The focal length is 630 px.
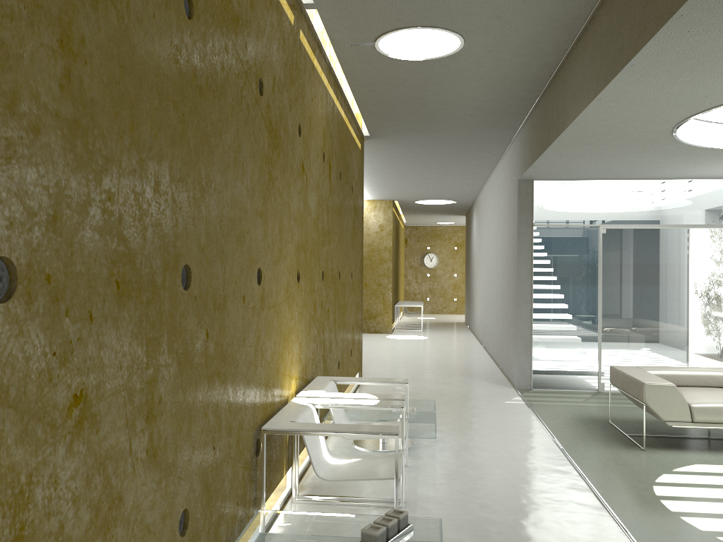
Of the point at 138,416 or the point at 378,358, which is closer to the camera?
the point at 138,416

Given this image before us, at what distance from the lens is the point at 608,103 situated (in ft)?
14.7

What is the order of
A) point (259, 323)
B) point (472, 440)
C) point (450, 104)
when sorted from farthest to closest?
point (450, 104) → point (472, 440) → point (259, 323)

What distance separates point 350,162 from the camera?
7078 mm

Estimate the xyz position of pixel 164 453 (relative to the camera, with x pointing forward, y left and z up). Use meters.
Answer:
(2.12, 0.67, -0.62)

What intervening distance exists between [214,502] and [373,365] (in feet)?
24.7

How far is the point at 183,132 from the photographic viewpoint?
2266 mm

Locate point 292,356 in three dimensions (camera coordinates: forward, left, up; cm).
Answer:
(412, 45, -56)

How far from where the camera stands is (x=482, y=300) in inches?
519

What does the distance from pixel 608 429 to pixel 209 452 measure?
4.61 metres

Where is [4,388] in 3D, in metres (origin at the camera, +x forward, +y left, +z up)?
(1.31, 0.75, -0.25)

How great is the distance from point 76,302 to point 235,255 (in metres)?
1.31

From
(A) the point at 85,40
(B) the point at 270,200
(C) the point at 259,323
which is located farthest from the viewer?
(B) the point at 270,200

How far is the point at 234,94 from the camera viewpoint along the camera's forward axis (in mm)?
2843

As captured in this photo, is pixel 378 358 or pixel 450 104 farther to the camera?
pixel 378 358

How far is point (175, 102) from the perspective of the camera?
219cm

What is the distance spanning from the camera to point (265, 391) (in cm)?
343

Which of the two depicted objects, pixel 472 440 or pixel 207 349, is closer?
pixel 207 349

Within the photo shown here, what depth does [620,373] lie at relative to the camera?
5883mm

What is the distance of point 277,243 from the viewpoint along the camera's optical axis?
3.69 m

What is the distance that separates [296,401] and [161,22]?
8.16 feet

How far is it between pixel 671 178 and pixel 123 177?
7616mm

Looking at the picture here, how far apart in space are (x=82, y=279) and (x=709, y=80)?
391 cm
